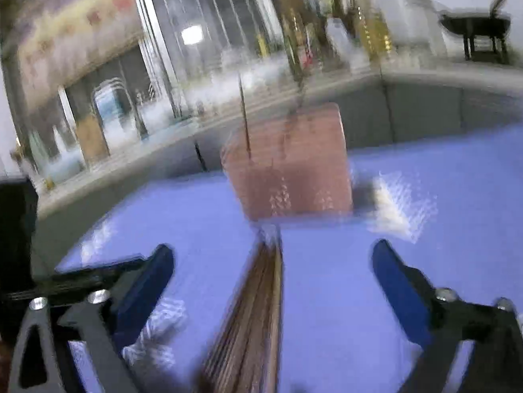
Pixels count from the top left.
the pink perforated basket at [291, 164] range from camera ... 30 centimetres
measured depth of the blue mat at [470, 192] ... 26 centimetres
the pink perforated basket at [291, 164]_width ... 16 centimetres
